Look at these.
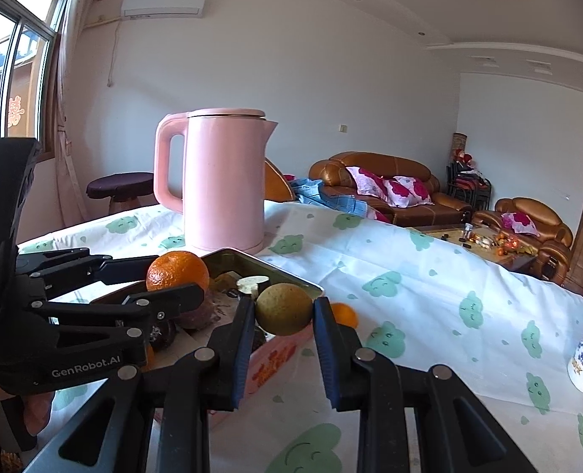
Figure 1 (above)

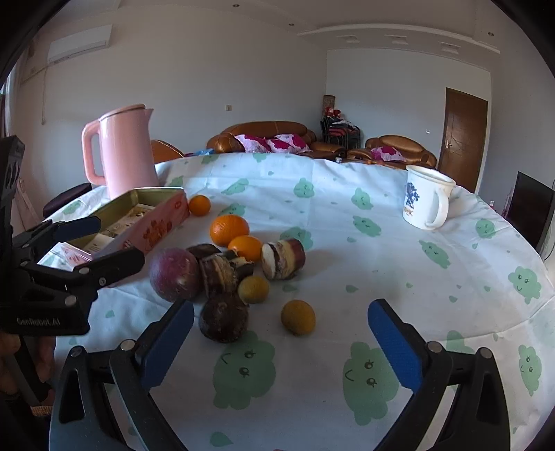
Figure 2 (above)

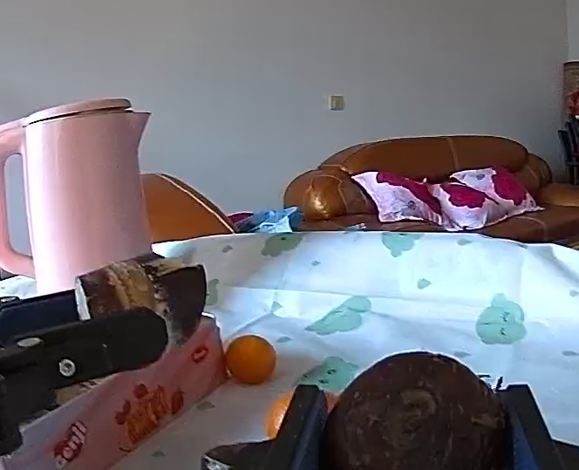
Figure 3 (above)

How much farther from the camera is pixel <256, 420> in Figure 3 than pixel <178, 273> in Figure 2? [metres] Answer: 0.17 metres
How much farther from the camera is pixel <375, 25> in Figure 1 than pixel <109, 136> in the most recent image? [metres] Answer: 1.91 metres
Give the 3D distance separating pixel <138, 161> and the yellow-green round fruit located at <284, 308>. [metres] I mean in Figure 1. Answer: ~2.48 metres
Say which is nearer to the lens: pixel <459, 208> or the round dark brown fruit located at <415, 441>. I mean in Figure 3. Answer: the round dark brown fruit located at <415, 441>
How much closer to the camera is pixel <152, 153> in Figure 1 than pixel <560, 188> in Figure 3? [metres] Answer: 1.29 metres
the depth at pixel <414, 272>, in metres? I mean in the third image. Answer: ~0.50 metres
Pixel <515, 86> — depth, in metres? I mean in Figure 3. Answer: ~3.90 metres
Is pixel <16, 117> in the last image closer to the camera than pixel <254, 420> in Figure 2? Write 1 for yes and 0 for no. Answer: 0
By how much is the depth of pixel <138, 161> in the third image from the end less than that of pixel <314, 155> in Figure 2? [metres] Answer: 0.91 metres
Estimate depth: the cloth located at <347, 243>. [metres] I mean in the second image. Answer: ~0.27 metres
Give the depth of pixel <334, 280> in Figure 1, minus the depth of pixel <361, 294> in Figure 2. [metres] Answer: 0.17 metres
